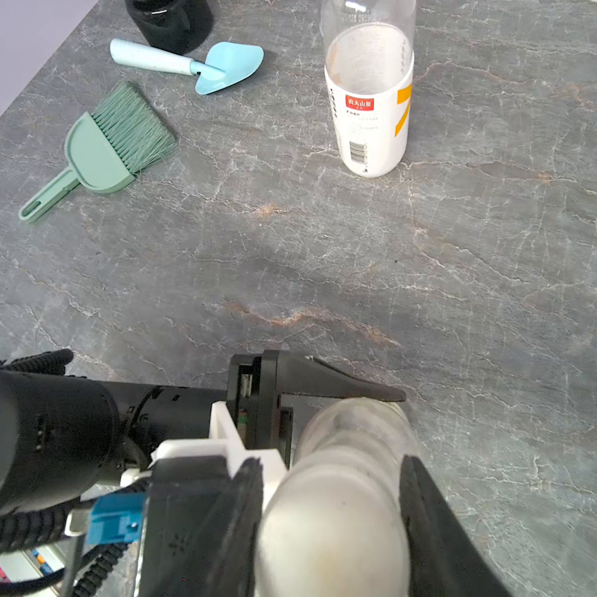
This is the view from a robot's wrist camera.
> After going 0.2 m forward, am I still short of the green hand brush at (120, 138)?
yes
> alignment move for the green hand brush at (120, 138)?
0.247 m left; 0.062 m up
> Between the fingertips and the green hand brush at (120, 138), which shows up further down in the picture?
the fingertips
